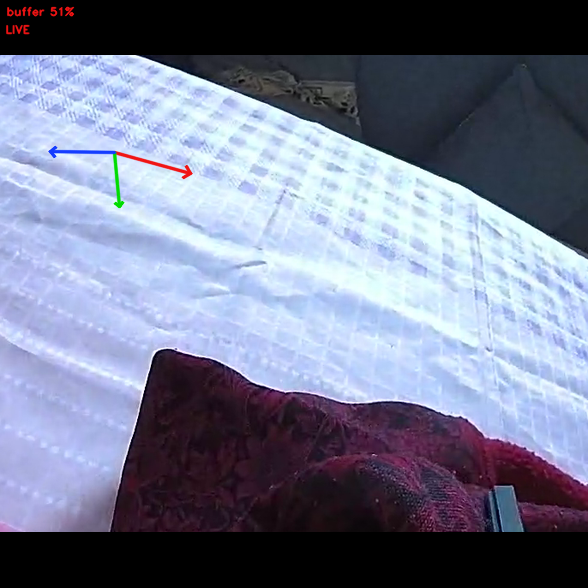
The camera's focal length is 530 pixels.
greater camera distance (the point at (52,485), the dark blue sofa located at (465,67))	dark blue sofa located at (465,67)
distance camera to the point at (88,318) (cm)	23
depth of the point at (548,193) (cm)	108
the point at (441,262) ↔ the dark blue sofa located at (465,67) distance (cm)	89
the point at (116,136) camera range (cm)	33
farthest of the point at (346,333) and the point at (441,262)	point at (441,262)
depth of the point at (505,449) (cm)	24
